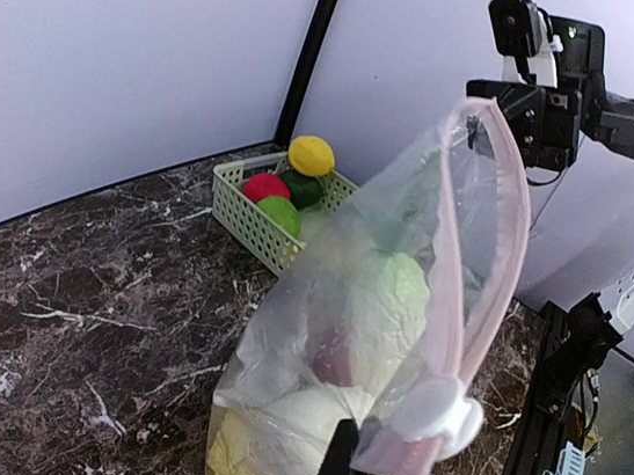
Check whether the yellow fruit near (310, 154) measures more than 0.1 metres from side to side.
no
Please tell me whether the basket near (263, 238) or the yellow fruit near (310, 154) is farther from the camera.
yellow fruit
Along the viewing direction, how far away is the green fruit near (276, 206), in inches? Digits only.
22.0
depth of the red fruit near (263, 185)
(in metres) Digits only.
0.606
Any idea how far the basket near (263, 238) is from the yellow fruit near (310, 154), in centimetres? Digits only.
17.9
